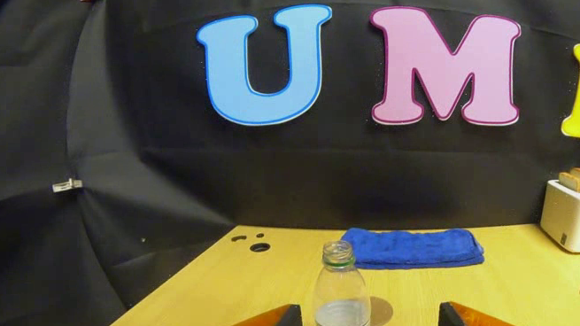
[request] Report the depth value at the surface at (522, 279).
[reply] 37.9 centimeters
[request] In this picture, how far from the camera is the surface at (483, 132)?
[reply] 54.7 centimeters
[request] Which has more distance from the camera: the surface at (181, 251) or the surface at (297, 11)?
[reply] the surface at (181, 251)
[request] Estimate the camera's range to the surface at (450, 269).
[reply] 49.0 centimeters
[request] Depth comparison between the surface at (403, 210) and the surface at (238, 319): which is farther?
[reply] the surface at (403, 210)
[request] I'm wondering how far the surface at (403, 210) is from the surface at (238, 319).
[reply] 48.9 centimeters
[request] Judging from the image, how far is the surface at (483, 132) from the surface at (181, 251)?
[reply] 92.1 centimeters
